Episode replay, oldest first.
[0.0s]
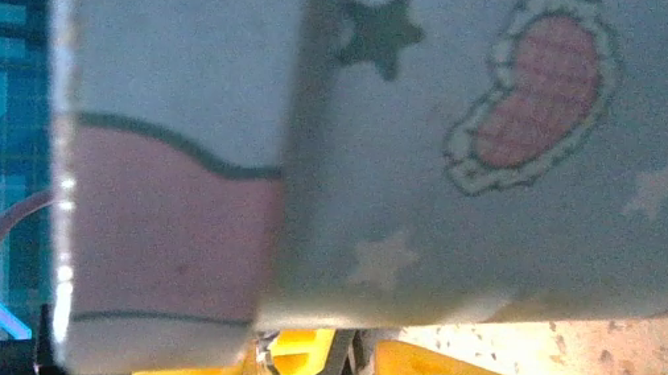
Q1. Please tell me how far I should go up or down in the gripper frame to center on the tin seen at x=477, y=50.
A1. up: 2.5 inches

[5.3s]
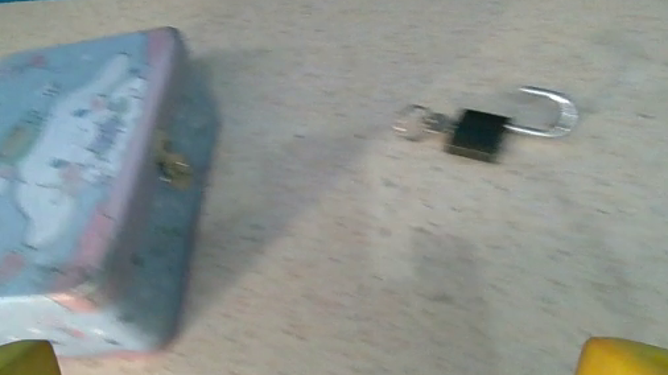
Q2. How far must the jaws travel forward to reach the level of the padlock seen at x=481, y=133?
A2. 7.9 inches

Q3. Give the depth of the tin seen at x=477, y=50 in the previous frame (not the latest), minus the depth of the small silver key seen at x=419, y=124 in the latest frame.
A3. -10.8 inches

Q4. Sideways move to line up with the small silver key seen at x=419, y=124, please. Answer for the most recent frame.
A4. right: 2.6 inches

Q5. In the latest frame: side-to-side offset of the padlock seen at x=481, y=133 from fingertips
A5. right: 3.7 inches

